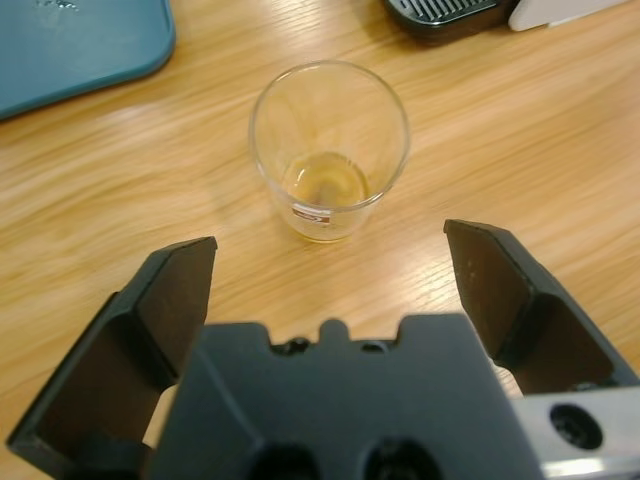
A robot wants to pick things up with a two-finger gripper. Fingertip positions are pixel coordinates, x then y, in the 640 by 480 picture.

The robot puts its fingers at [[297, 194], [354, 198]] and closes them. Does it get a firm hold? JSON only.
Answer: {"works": false, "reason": "too_narrow"}

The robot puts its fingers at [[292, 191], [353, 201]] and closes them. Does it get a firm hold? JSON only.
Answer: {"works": false, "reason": "too_narrow"}

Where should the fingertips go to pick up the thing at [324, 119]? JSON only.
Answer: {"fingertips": [[260, 190], [386, 206]]}

